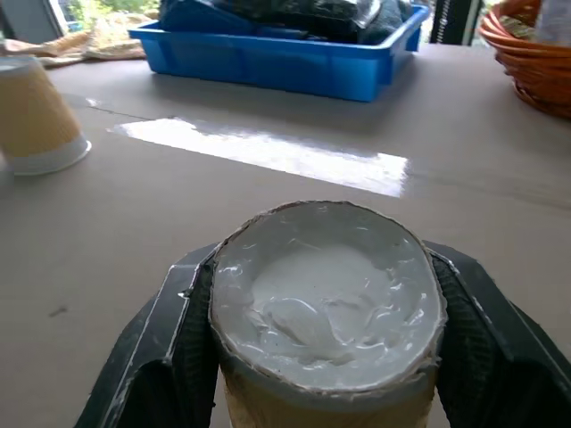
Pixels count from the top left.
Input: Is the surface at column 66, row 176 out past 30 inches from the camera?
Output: No.
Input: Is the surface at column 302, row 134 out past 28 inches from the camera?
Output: No.
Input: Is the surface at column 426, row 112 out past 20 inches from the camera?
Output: No.
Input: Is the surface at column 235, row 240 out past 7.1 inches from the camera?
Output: No.
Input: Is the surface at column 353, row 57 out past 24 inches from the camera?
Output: No.
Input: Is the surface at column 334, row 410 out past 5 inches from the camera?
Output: No.
